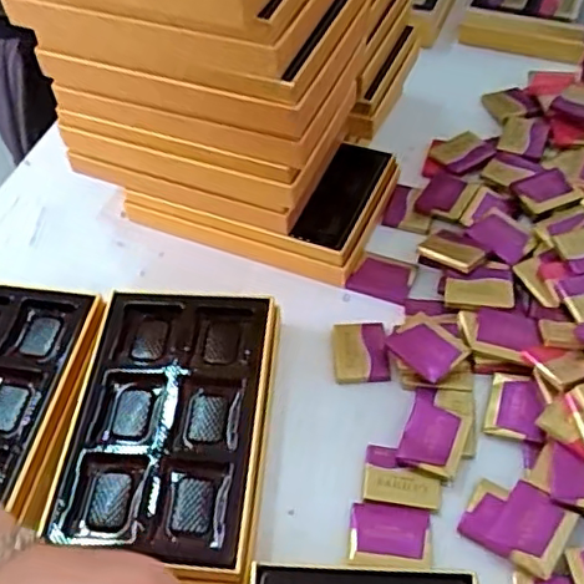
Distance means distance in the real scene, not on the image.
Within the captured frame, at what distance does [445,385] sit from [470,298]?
0.197ft

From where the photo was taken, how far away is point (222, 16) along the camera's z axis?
32.6 cm

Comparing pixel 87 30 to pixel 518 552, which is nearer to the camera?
pixel 518 552

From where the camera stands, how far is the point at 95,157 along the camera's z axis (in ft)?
1.578

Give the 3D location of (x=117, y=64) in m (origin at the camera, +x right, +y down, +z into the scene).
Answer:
(-0.098, -0.128, 0.398)

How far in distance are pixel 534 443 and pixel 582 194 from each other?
18.7 centimetres

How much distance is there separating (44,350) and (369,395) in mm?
193

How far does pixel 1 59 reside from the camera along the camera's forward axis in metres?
0.877

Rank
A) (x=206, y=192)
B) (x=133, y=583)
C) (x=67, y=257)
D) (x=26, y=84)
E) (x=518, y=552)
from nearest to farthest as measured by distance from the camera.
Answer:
(x=133, y=583)
(x=518, y=552)
(x=206, y=192)
(x=67, y=257)
(x=26, y=84)

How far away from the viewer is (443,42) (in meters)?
0.639

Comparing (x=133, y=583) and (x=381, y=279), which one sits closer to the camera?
(x=133, y=583)

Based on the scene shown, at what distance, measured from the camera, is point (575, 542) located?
1.160ft

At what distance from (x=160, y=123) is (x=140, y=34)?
0.211 feet

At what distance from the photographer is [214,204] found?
1.537ft

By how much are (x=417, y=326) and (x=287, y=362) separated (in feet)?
0.266

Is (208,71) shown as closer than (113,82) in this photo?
Yes

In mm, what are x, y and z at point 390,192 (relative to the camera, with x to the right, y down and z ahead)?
(69, -71, 512)

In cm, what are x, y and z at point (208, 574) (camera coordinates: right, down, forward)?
(-3.9, 13.1, 33.2)

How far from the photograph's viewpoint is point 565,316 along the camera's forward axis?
0.423m

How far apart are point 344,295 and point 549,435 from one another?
15.0 cm

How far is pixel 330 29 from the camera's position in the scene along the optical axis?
1.276 ft

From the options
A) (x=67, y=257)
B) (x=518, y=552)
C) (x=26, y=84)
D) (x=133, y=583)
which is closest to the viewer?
(x=133, y=583)

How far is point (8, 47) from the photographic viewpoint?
0.865m
